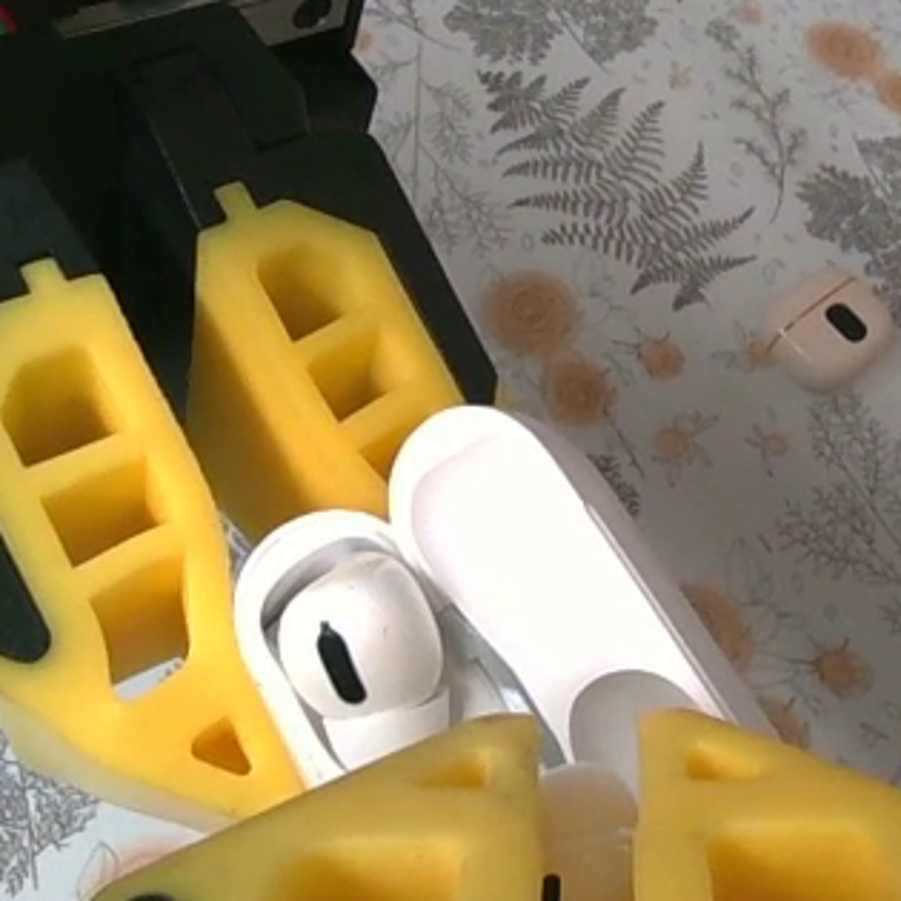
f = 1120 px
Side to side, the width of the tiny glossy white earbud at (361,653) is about 0.6 inches.
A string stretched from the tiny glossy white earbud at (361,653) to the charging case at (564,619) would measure 0.8 inches.
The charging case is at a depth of 4.4 inches.
